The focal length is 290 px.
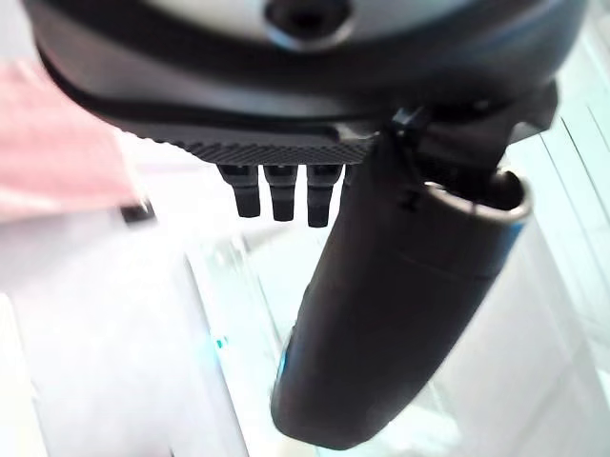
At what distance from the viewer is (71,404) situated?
0.49m

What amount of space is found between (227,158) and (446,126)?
49 mm

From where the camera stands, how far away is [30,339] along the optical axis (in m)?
0.49

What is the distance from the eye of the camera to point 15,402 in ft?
1.31

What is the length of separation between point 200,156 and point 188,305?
0.63 meters

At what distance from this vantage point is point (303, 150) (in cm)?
6.6

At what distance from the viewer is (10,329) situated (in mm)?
453

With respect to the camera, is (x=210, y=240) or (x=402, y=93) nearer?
(x=402, y=93)

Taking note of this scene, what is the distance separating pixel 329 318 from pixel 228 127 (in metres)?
0.05

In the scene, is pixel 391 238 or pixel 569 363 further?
pixel 569 363

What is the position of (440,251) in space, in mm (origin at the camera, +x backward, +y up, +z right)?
(-56, -3, 26)

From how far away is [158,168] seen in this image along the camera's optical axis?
0.70 m

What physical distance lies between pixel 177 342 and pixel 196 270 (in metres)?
0.16

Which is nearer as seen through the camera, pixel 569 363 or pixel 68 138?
pixel 68 138

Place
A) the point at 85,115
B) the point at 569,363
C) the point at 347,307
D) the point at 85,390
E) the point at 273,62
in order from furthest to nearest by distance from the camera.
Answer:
the point at 569,363 > the point at 85,115 > the point at 85,390 > the point at 347,307 > the point at 273,62

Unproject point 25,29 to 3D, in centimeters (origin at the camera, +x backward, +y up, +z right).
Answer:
(-66.8, 50.6, -68.4)

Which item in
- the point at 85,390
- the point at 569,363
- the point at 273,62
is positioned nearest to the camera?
the point at 273,62

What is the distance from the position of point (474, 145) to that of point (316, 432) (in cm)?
9.8

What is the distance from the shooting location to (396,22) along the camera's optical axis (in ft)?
0.13

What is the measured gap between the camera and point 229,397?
0.62 meters

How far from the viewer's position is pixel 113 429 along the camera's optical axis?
1.674 feet

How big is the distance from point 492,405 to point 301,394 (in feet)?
3.69

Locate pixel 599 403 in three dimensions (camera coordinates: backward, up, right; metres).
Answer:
(-1.071, -0.636, 1.126)
